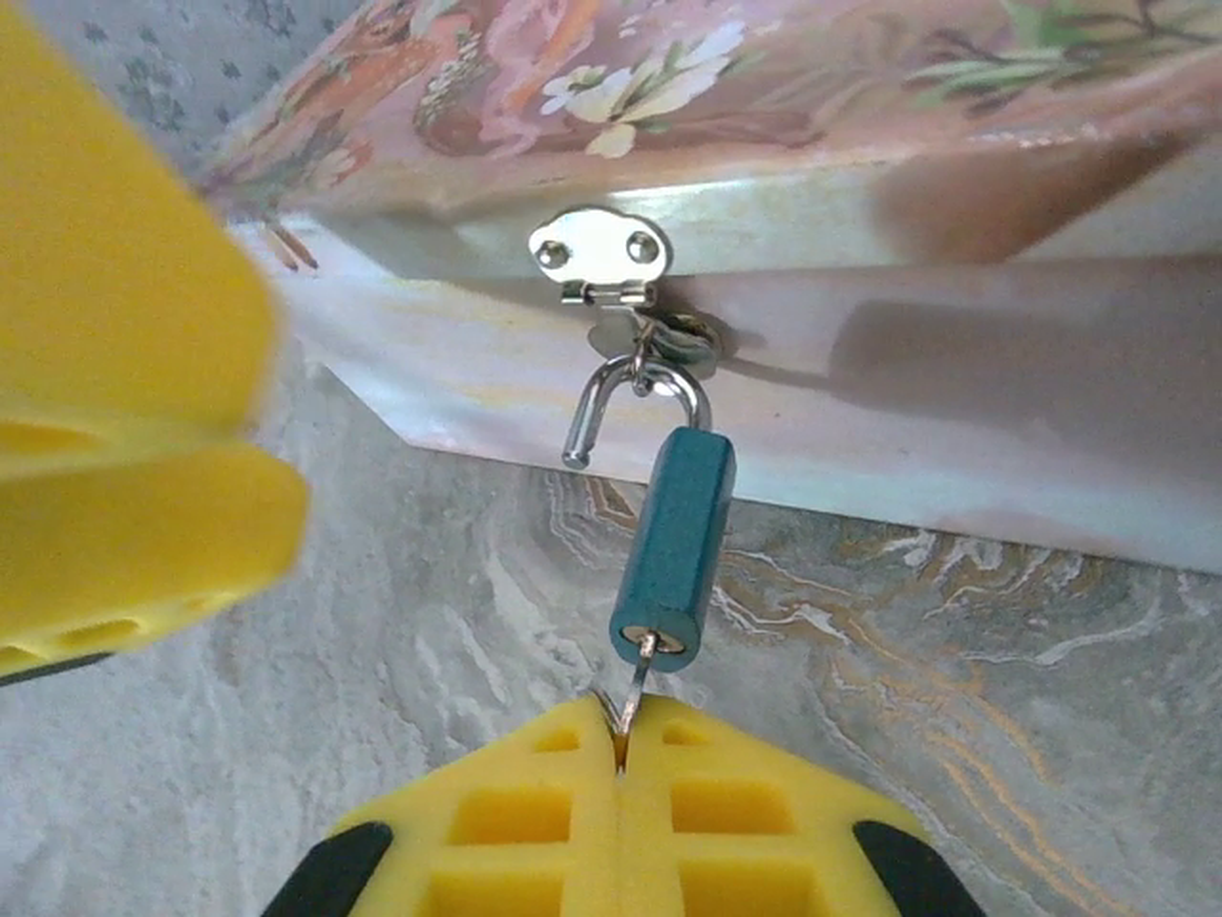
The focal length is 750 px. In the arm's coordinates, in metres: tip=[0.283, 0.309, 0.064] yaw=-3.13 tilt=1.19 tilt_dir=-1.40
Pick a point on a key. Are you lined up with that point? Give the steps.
Key: pixel (640, 681)
Where the gripper would land if lowered vertically: (729, 835)
Gap right in the image: about 0.007 m (as if seen from straight overhead; perspective puts the point's pixel left of the landing spot)
Gap up in the image: about 0.003 m
Image right, in the arm's axes = (cos(yaw), sin(yaw)) = (cos(-3.13), sin(-3.13)) = (-1.000, -0.012)
Image up, in the arm's axes = (-sin(yaw), cos(yaw)) = (0.012, -1.000)
Move = gap right * image right + gap up * image up = 0.007 * (-1.000, -0.012) + 0.003 * (0.012, -1.000) = (-0.007, -0.003) m
New position = tip + move = (0.283, 0.309) + (-0.007, -0.003) = (0.276, 0.306) m
Distance to move = sqrt((-0.007)^2 + (-0.003)^2) = 0.008 m
Lined up (within 0.02 m)? 0.008 < 0.02, so yes
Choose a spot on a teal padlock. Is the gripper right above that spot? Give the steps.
Teal padlock: pixel (673, 545)
Where the gripper would land if lowered vertically: (729, 835)
Gap right in the image: about 0.014 m (as if seen from straight overhead; perspective puts the point's pixel left of the landing spot)
Gap up in the image: about 0.015 m
Image right, in the arm's axes = (cos(yaw), sin(yaw)) = (cos(-3.13), sin(-3.13)) = (-1.000, -0.012)
Image up, in the arm's axes = (-sin(yaw), cos(yaw)) = (0.012, -1.000)
Move = gap right * image right + gap up * image up = 0.014 * (-1.000, -0.012) + 0.015 * (0.012, -1.000) = (-0.014, -0.015) m
New position = tip + move = (0.283, 0.309) + (-0.014, -0.015) = (0.269, 0.294) m
Distance to move = sqrt((-0.014)^2 + (-0.015)^2) = 0.021 m
Lined up (within 0.02 m)? 0.021 >= 0.02, so no
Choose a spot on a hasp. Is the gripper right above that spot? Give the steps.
Hasp: pixel (598, 255)
Where the gripper would land if lowered vertically: (729, 835)
Gap right in the image: about 0.013 m (as if seen from straight overhead; perspective puts the point's pixel left of the landing spot)
Gap up in the image: about 0.050 m
Image right, in the arm's axes = (cos(yaw), sin(yaw)) = (cos(-3.13), sin(-3.13)) = (-1.000, -0.012)
Image up, in the arm's axes = (-sin(yaw), cos(yaw)) = (0.012, -1.000)
Move = gap right * image right + gap up * image up = 0.013 * (-1.000, -0.012) + 0.050 * (0.012, -1.000) = (-0.012, -0.050) m
New position = tip + move = (0.283, 0.309) + (-0.012, -0.050) = (0.271, 0.259) m
Distance to move = sqrt((-0.012)^2 + (-0.050)^2) = 0.051 m
Lined up (within 0.02 m)? 0.051 >= 0.02, so no
